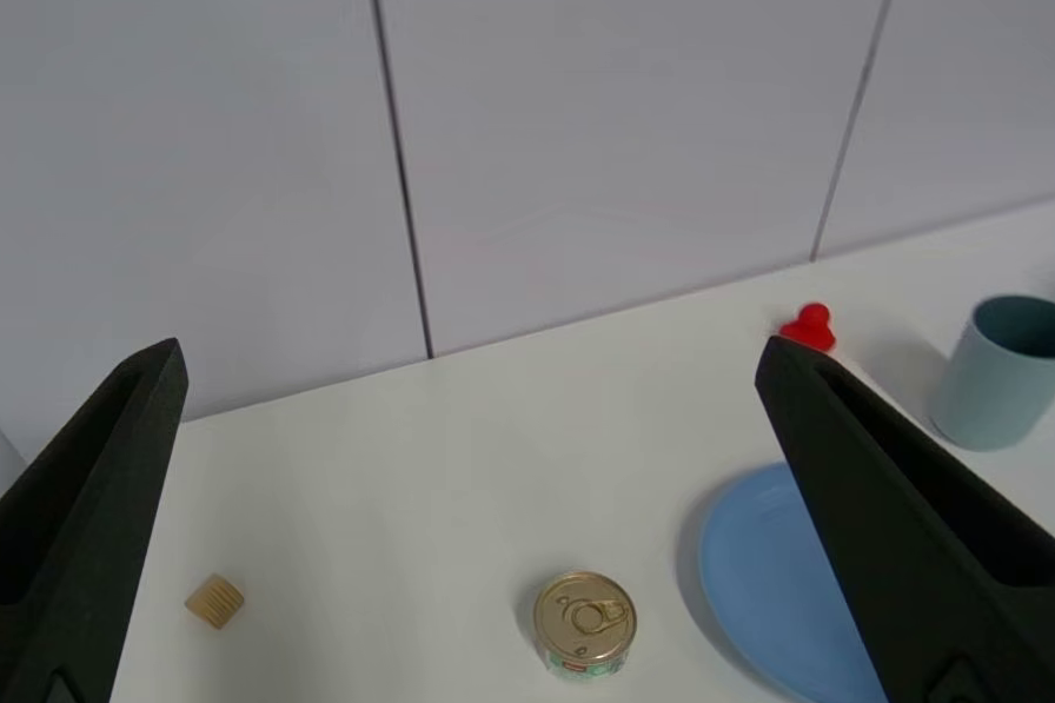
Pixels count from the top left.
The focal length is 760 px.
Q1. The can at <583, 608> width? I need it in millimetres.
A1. About 63 mm

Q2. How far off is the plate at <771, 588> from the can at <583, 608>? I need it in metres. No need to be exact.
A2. About 0.14 m

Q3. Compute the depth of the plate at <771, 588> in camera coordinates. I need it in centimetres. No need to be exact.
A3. About 52 cm

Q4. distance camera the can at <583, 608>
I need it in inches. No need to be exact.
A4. About 19 in

